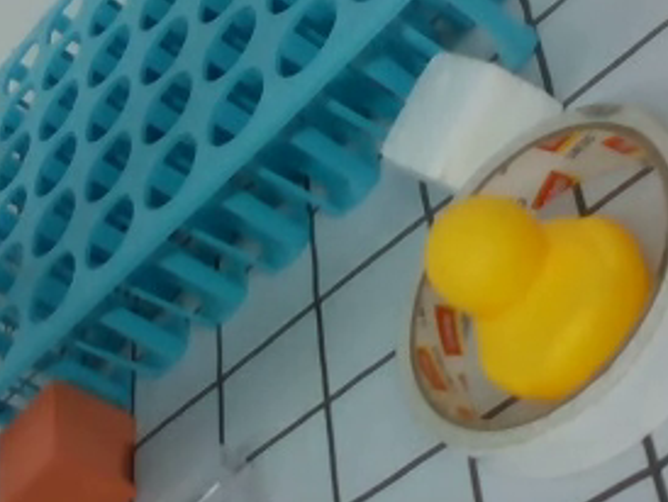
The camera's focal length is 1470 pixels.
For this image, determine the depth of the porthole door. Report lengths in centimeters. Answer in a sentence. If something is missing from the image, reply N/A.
N/A
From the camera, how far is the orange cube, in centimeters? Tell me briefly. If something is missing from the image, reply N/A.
Roughly 45.7 centimeters.
